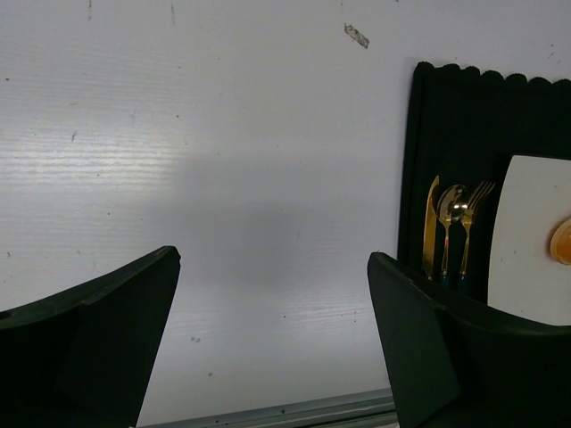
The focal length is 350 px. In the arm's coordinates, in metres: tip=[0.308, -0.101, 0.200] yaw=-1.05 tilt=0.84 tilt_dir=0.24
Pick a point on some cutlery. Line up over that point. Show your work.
Cutlery: at (429, 238)
Where the gripper would land: (219, 218)
Gap right in the image: about 0.228 m
Gap up in the image: about -0.026 m
Image right, in the arm's axes = (cos(yaw), sin(yaw)) = (cos(-1.05), sin(-1.05)) = (0.498, -0.867)
Image up, in the arm's axes = (-sin(yaw), cos(yaw)) = (0.867, 0.498)
Move = gap right * image right + gap up * image up = 0.228 * (0.498, -0.867) + (-0.026) * (0.867, 0.498) = (0.091, -0.211) m
New position = tip + move = (0.308, -0.101) + (0.091, -0.211) = (0.399, -0.312) m
Distance to move = sqrt(0.091^2 + (-0.211)^2) = 0.230 m
Lined up already (within 0.02 m)? 0.230 >= 0.02, so no
